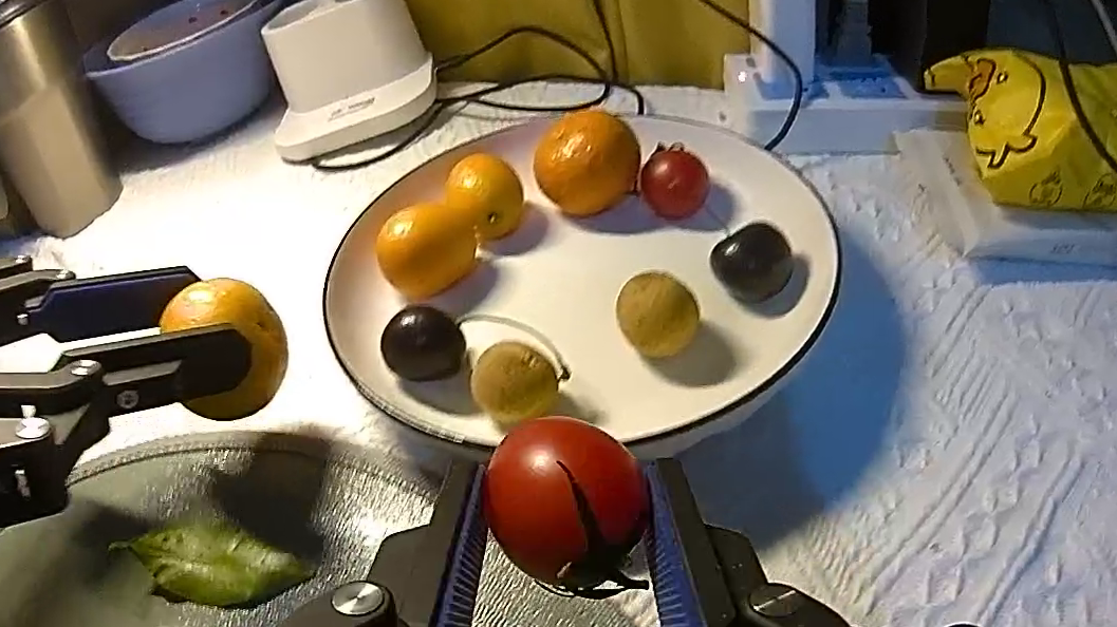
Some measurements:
Compare the red tomato with the steel tumbler: which one is closer to the camera?
The red tomato.
Looking at the red tomato, how wide is it?
1.2 inches.
